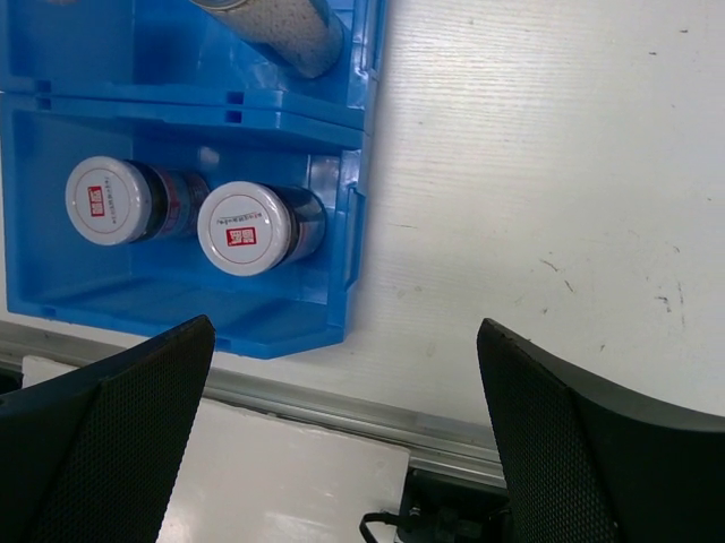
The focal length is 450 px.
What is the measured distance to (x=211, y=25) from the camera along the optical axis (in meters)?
0.37

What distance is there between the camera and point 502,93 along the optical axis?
33.0cm

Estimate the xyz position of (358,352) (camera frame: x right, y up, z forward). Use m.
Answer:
(-0.004, -0.064, 0.387)

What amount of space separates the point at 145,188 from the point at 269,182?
10.3 centimetres

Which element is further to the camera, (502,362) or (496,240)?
(496,240)

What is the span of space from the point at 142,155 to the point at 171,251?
0.09 meters

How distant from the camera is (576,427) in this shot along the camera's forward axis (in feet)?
0.26

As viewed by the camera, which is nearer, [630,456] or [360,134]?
[630,456]

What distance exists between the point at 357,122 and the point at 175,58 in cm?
19.5

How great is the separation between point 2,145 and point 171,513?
14.47 inches

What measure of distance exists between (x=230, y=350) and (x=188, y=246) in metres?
0.16

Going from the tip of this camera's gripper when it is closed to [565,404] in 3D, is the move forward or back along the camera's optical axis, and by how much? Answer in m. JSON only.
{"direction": "back", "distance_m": 0.065}

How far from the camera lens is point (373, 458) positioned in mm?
393

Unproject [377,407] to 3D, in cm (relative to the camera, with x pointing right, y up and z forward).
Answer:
(1.3, -11.4, 39.1)

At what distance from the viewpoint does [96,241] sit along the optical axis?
1.011 feet

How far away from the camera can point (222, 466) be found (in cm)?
42.8

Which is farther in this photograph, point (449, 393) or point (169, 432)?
point (449, 393)

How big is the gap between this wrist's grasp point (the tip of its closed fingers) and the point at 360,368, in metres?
0.25

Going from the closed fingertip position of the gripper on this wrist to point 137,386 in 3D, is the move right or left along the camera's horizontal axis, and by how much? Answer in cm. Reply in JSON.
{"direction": "left", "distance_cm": 4.5}

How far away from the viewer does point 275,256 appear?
0.928 feet

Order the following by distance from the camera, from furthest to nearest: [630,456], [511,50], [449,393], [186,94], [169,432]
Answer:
1. [449,393]
2. [511,50]
3. [186,94]
4. [169,432]
5. [630,456]

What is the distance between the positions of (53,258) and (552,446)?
36.9cm

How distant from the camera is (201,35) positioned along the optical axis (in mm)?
369

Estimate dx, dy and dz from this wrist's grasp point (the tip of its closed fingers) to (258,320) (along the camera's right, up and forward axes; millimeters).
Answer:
(-70, -14, 175)

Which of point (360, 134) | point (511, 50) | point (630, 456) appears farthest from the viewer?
point (511, 50)

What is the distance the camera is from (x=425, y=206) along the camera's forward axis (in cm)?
35.5

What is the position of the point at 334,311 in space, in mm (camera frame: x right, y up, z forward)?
(-21, -25, 328)
